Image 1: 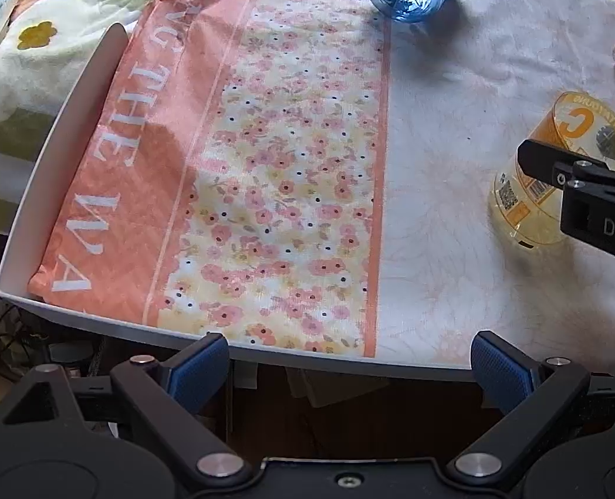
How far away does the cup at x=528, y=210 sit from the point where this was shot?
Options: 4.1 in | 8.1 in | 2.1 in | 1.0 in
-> 8.1 in
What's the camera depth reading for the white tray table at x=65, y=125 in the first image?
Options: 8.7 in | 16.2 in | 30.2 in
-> 8.7 in
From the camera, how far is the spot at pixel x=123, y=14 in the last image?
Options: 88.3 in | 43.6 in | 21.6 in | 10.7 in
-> 21.6 in
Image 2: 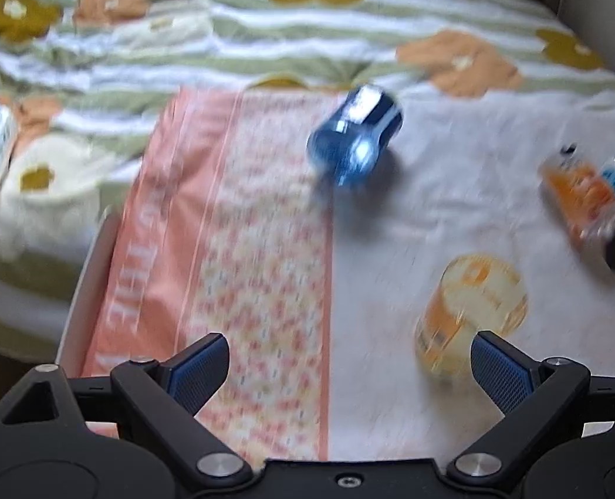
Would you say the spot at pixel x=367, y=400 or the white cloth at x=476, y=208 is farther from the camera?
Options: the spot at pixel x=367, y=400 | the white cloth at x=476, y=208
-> the white cloth at x=476, y=208
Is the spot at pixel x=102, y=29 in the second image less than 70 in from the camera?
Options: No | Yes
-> Yes
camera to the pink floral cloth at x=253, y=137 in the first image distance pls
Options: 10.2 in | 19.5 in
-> 10.2 in
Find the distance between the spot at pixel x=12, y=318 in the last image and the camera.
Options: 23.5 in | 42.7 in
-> 23.5 in
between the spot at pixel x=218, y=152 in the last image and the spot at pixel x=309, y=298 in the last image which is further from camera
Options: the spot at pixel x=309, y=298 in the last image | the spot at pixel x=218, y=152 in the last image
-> the spot at pixel x=218, y=152 in the last image
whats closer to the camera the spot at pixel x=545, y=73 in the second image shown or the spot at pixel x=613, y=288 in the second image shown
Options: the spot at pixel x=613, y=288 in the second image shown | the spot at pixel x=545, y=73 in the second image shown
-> the spot at pixel x=613, y=288 in the second image shown
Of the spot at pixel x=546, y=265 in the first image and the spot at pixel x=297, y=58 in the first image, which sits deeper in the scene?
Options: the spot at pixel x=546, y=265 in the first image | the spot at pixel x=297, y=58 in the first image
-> the spot at pixel x=297, y=58 in the first image
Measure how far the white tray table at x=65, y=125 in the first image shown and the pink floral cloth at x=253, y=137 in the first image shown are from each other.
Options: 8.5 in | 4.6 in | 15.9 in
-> 4.6 in
